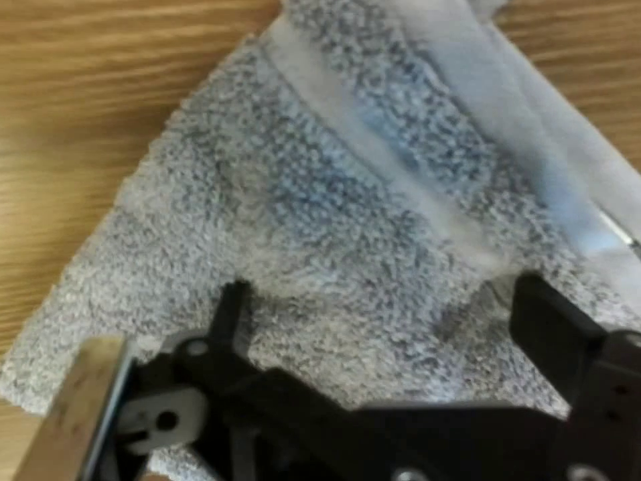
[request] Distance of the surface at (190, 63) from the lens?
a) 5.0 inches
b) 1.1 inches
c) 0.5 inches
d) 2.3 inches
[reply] a
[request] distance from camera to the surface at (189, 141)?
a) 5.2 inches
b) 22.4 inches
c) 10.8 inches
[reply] a
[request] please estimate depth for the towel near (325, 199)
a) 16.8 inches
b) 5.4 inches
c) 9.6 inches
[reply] b
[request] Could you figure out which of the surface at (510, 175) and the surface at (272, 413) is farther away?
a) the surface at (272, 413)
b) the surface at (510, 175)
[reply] b
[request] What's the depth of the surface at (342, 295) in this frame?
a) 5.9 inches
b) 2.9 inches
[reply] a
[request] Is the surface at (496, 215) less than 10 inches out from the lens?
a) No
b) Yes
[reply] b
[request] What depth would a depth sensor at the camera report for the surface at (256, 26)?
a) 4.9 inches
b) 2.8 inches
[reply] a
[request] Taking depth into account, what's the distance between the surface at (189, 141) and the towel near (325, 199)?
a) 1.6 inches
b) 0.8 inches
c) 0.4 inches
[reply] a
